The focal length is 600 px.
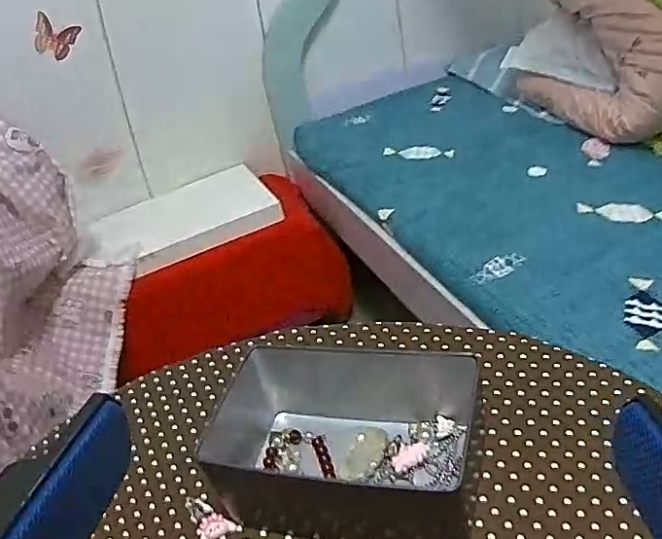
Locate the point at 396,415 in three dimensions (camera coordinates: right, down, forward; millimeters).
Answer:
(41, 95, 381)

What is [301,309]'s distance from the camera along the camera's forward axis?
1.48 metres

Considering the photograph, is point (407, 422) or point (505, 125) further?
point (505, 125)

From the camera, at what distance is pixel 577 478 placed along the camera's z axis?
318 mm

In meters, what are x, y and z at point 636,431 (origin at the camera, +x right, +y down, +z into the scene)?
(0.057, 0.031, 0.100)

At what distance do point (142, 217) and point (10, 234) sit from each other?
451mm

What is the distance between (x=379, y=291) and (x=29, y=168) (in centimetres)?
96.5

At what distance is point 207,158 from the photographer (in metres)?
1.58

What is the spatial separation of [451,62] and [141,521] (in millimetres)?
1647

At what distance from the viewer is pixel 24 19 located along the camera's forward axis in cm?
122.8

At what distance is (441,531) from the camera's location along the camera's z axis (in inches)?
11.25

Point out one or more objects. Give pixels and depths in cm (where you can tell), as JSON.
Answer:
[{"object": "dark red bead bracelet", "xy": [308, 455]}, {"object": "grey metal tin", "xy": [342, 377], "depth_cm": 37.1}, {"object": "red box", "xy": [235, 280], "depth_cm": 137.0}]

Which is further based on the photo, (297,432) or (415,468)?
(297,432)

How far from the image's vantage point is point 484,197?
3.785 ft

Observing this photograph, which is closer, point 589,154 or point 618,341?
point 618,341

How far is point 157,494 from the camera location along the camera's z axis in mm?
374

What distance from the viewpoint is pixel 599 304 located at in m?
0.84

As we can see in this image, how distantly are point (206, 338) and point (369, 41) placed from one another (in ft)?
3.01
